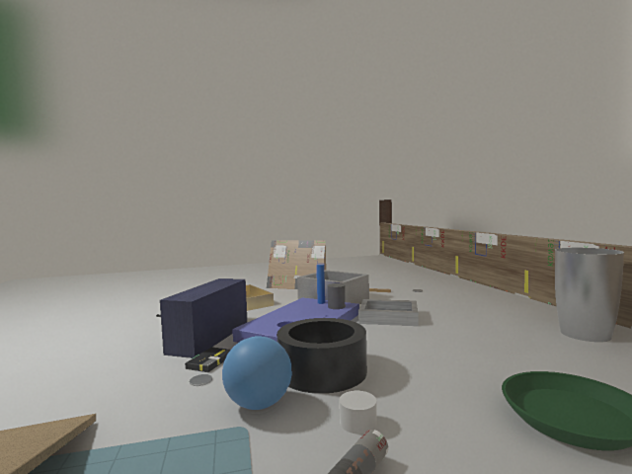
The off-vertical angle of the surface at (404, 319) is 0°.
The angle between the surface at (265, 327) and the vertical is 90°.
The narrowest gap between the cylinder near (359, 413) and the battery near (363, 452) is 2 cm.
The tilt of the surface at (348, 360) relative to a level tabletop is 90°.
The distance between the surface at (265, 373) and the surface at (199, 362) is 15 cm.
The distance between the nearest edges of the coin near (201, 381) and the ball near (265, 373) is 5 cm.
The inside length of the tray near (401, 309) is 8 cm.
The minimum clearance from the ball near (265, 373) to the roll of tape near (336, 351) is 1 cm.
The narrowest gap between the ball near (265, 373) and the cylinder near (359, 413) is 5 cm.
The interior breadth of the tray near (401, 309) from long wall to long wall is 6 cm.
